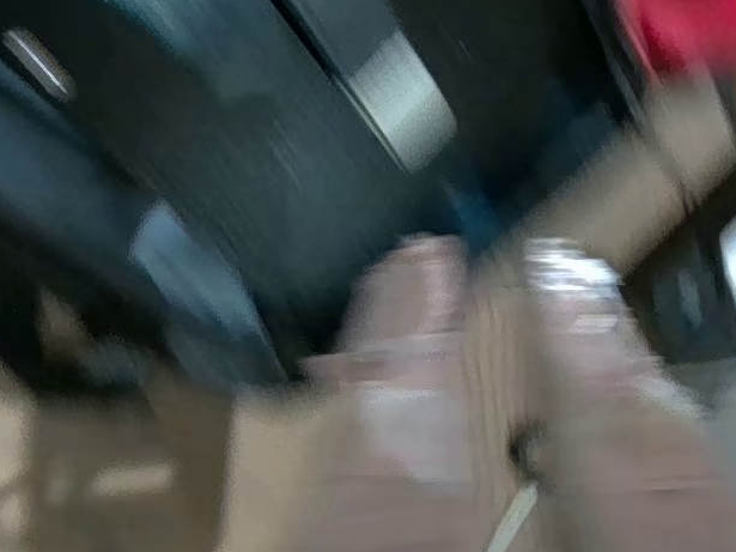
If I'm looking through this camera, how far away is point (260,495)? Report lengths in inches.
21.0
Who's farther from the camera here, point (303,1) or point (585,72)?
point (585,72)
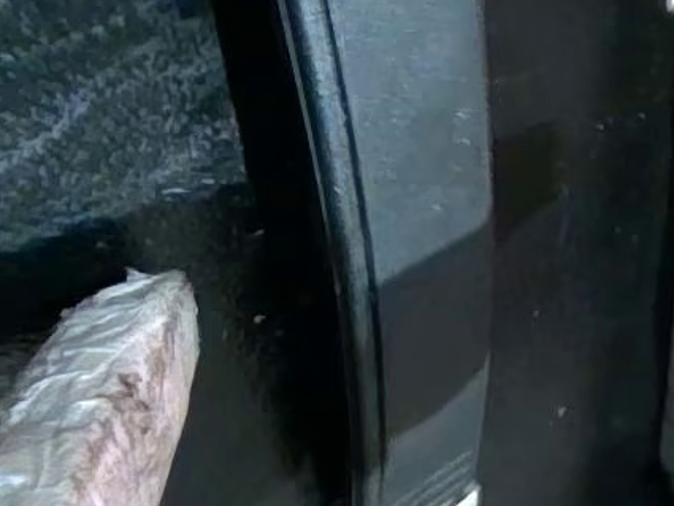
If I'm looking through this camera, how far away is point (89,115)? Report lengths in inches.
5.2
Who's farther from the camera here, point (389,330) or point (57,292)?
point (389,330)
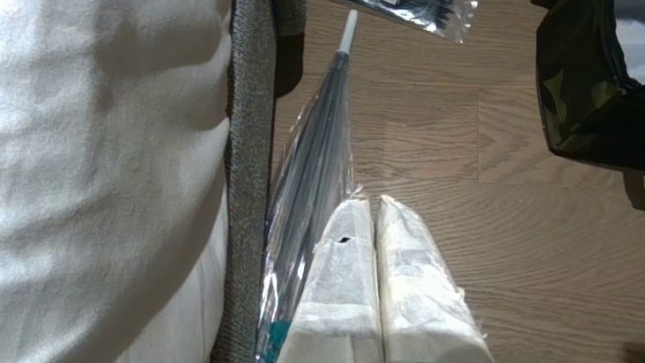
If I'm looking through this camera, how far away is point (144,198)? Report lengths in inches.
8.7
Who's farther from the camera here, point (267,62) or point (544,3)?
point (544,3)
